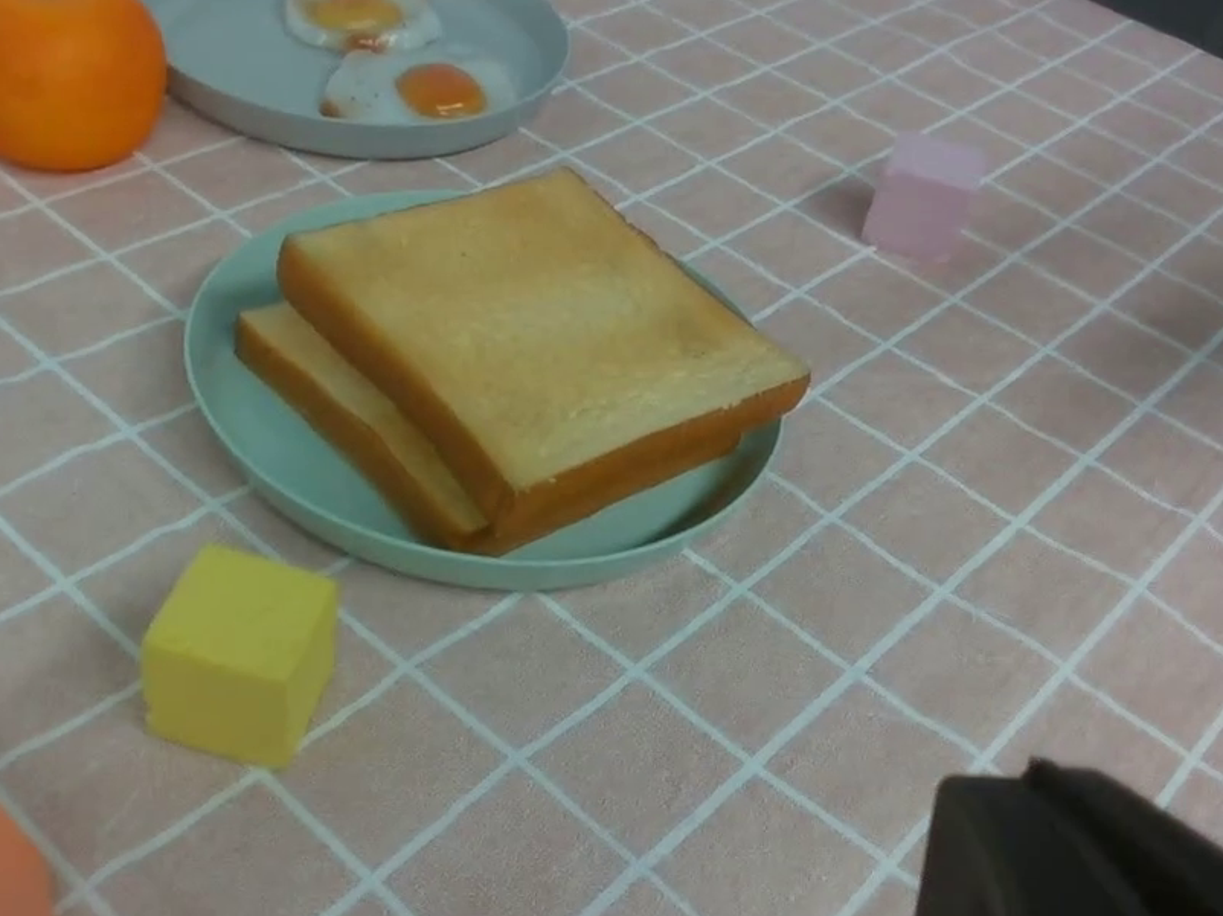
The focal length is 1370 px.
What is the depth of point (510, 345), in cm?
43.5
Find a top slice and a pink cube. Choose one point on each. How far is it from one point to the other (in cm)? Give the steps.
Top slice: pixel (516, 314), depth ≈ 44.8 cm
Pink cube: pixel (937, 169), depth ≈ 60.0 cm
Offset across the image ≈ 20.5 cm
Depth offset = 60.0 - 44.8 = 15.2 cm
Distance = √(offset across the image² + depth offset²) = √(20.5² + 15.2²) = 25.5 cm
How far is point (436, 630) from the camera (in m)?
0.398
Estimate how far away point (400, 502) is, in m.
0.419
